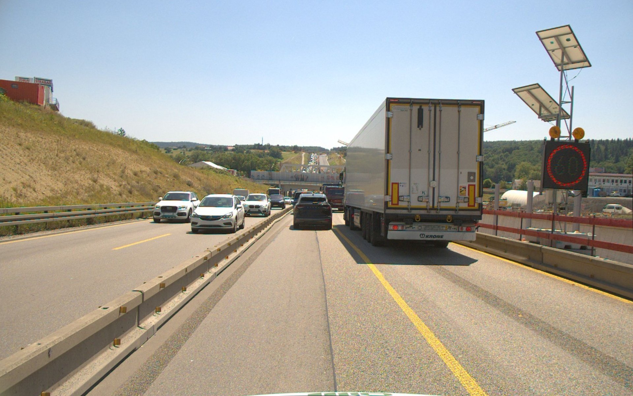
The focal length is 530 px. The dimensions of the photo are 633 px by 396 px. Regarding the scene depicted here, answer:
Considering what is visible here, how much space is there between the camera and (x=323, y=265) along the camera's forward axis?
38.5 ft

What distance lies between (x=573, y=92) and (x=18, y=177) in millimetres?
27780

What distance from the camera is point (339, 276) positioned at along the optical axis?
10114mm

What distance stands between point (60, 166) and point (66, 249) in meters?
26.1

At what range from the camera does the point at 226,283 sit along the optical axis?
30.4 feet

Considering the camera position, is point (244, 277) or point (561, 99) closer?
point (244, 277)

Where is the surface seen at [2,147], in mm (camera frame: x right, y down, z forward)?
(-19433, -2779, 32455)

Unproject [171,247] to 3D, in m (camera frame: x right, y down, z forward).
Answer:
(-4.25, 1.44, 15.09)

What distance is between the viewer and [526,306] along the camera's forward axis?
771 cm

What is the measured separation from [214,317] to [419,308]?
109 inches

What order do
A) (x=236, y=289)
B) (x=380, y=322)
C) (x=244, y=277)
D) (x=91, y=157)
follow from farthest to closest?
1. (x=91, y=157)
2. (x=244, y=277)
3. (x=236, y=289)
4. (x=380, y=322)

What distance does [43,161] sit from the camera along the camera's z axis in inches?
1404

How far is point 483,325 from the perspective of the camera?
653 centimetres

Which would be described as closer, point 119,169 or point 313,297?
point 313,297

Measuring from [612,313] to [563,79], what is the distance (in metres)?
11.1

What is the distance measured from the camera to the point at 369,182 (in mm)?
17614

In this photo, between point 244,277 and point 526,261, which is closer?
point 244,277

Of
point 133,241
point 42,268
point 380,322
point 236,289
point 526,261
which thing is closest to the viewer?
point 380,322

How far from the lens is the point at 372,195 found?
16624mm

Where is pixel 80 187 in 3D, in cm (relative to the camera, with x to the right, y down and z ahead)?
(-1633, -45, 3603)

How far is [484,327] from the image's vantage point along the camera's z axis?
20.8ft

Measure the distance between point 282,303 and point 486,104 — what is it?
8540 millimetres

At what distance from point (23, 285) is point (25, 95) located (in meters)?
71.1
